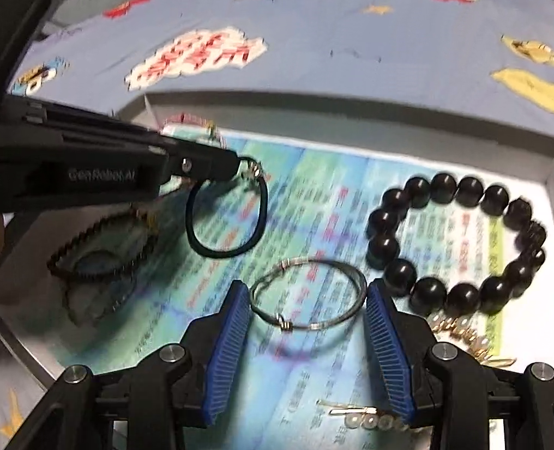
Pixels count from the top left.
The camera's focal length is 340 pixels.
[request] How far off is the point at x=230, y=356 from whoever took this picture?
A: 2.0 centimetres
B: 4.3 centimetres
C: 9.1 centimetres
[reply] C: 9.1 centimetres
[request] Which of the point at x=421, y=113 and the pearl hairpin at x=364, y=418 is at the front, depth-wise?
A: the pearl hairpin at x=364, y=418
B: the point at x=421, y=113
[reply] A: the pearl hairpin at x=364, y=418
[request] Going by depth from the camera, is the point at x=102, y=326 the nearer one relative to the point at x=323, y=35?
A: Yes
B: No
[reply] A: Yes
